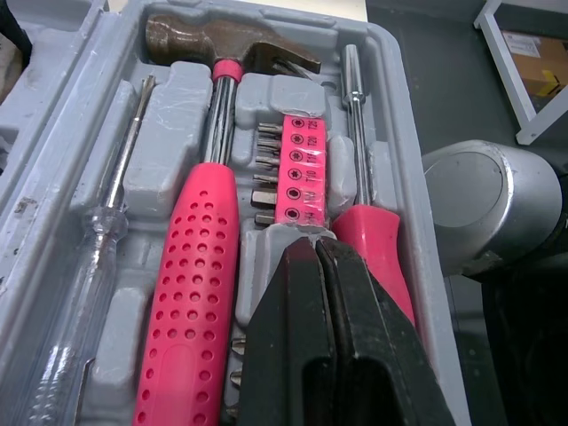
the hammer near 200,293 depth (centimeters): 9.1
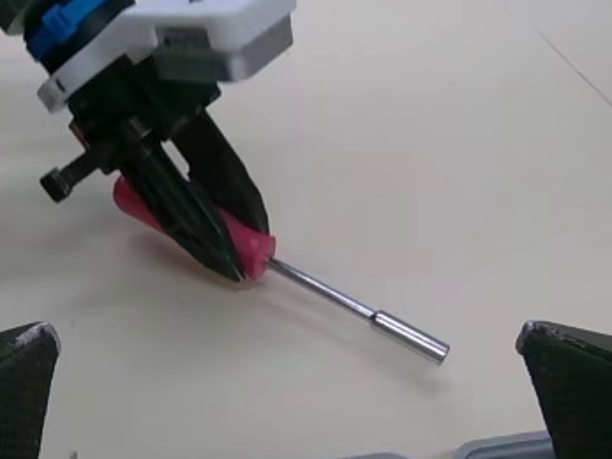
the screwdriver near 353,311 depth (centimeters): 30.6
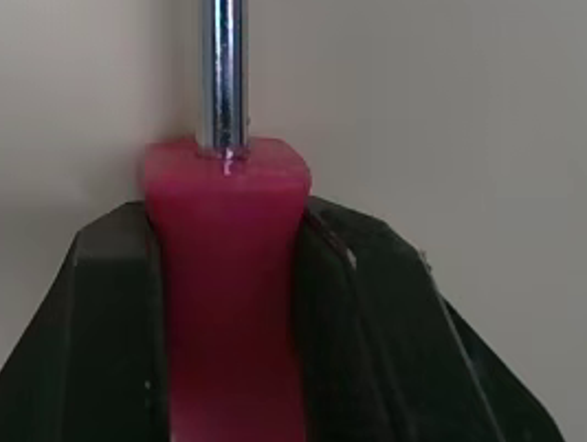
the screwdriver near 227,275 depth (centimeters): 9.0
